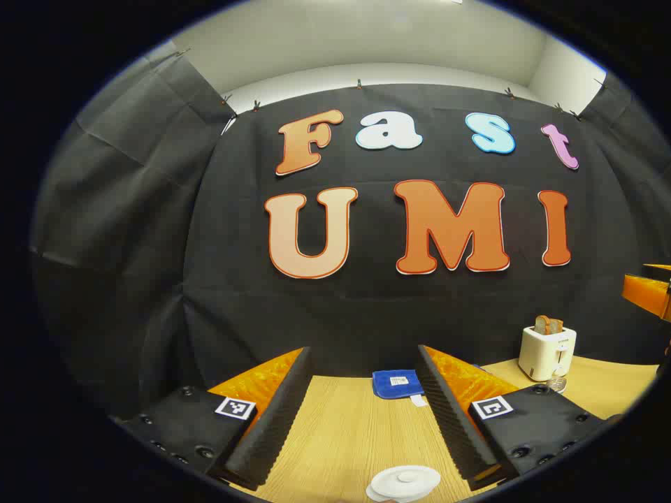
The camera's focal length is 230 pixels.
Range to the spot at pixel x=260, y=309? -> 0.702 m.
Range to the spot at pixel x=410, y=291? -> 0.618 m.
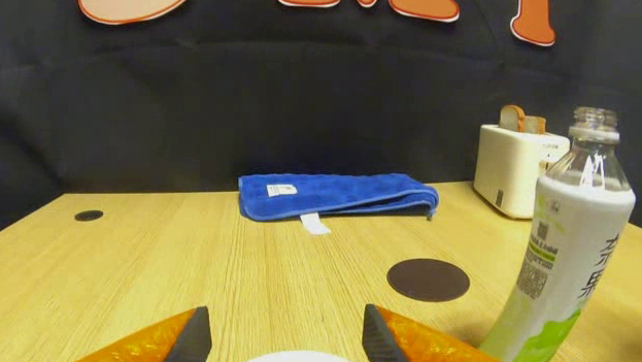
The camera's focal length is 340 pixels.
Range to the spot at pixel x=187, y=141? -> 0.605 m.
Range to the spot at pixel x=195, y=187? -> 0.649 m.
